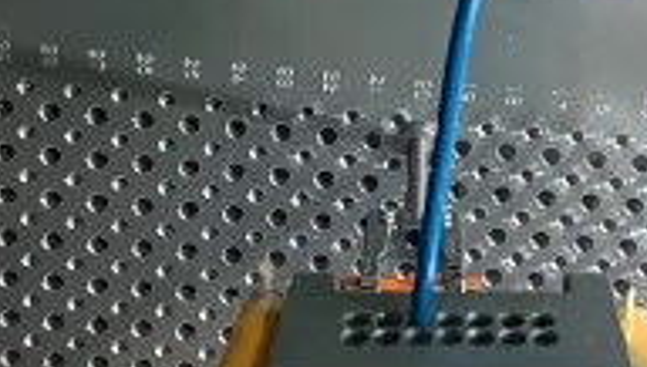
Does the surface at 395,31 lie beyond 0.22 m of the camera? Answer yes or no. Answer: Yes
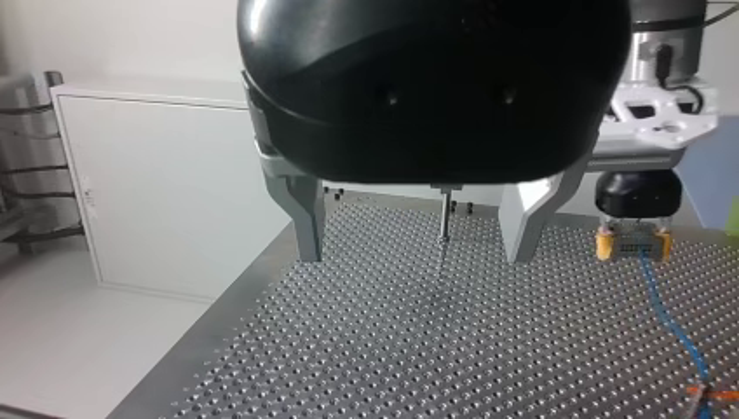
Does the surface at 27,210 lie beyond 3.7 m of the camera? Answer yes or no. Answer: No
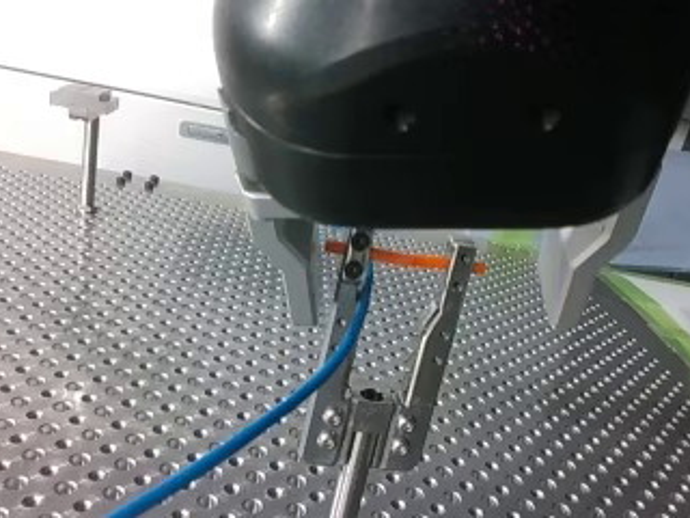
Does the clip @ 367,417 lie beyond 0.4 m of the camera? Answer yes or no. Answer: No
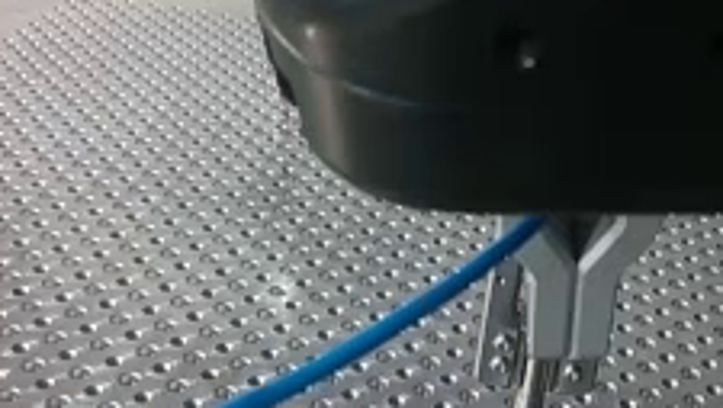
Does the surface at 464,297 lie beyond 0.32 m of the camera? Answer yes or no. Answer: Yes
